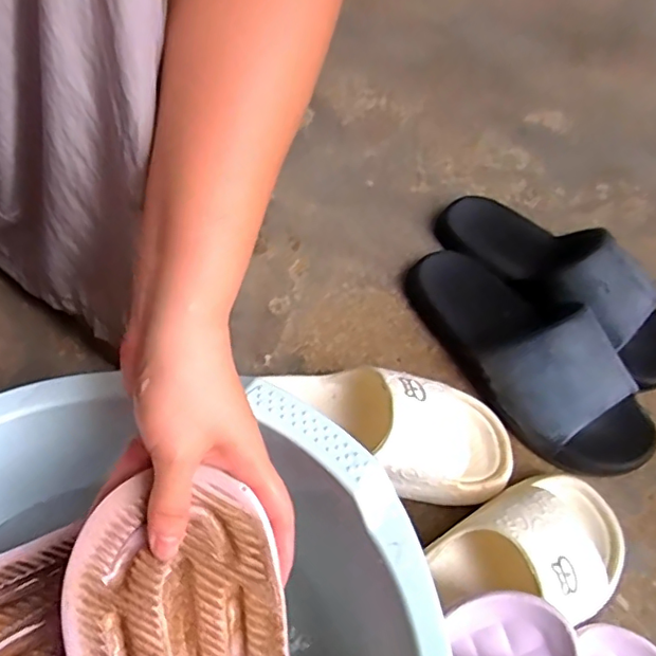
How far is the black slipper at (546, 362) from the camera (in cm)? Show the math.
Edges: (447, 250), (625, 474)
Actual size parallel to the image plane ≈ 25.6 cm
Size in pixels = √((625 − 447)² + (474 − 250)²) = 286 px
Focal length ≈ 600 px
Distance = focal length × actual size / size in pixels = 600 × 25.6 / 286 = 53.7 cm
